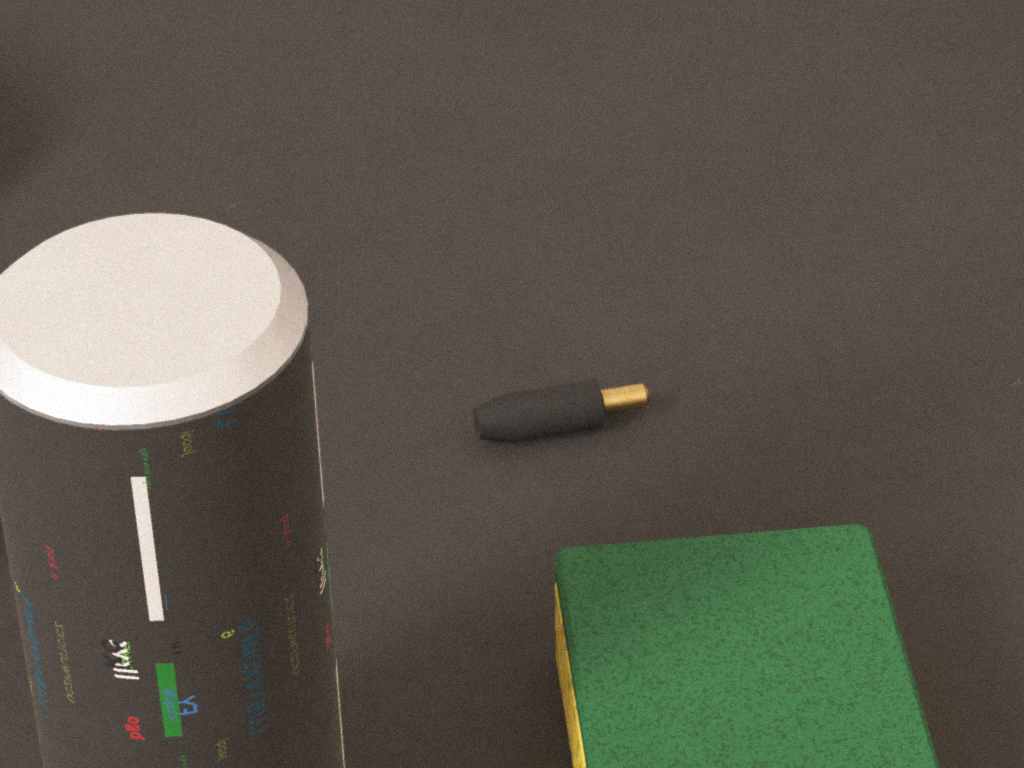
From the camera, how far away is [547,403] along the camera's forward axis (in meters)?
0.641

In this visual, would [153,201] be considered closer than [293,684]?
No

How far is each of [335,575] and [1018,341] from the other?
168mm

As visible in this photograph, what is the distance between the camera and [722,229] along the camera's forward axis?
0.706 meters

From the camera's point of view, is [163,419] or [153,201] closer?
[163,419]

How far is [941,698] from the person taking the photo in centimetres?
58.4

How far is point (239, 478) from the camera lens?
0.464 metres

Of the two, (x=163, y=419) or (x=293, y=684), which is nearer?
(x=163, y=419)

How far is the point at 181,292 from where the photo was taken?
0.469m

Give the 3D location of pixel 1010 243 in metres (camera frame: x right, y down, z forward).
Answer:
(0.117, -0.033, 0.699)

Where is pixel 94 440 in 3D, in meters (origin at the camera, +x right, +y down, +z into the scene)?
(-0.063, 0.009, 0.453)

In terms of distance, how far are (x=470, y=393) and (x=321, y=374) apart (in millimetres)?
34

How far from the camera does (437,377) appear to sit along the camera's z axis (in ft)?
2.181

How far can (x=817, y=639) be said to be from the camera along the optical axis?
0.556 m

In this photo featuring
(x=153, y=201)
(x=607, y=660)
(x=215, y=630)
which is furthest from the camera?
(x=153, y=201)

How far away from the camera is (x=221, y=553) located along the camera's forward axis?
47.1cm

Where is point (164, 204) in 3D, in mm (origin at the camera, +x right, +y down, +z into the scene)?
(-84, -43, 718)

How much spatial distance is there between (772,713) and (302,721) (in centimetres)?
9.0

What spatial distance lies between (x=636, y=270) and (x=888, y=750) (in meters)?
0.189

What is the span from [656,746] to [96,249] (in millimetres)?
139

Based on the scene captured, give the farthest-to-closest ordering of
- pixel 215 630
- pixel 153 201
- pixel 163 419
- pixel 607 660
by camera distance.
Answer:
pixel 153 201 > pixel 607 660 > pixel 215 630 > pixel 163 419

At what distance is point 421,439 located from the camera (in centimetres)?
64.8

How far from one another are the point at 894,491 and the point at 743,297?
0.242 ft
